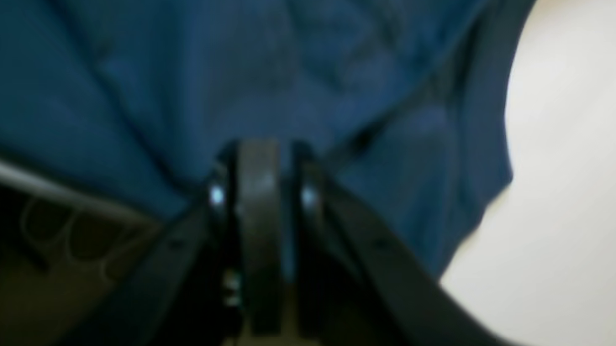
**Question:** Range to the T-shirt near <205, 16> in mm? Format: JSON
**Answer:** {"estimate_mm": 162}

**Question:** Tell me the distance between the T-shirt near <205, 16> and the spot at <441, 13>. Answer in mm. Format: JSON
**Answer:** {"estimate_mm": 97}

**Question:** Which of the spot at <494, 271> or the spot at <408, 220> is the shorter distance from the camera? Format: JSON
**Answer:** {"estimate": "spot at <408, 220>"}

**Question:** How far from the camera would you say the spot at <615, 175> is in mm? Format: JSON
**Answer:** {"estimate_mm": 259}

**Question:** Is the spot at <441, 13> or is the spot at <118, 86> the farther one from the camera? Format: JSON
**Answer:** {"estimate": "spot at <441, 13>"}

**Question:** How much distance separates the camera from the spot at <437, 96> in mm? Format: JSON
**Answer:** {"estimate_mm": 205}

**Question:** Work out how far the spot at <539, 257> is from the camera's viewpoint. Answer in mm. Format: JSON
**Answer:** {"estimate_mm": 243}

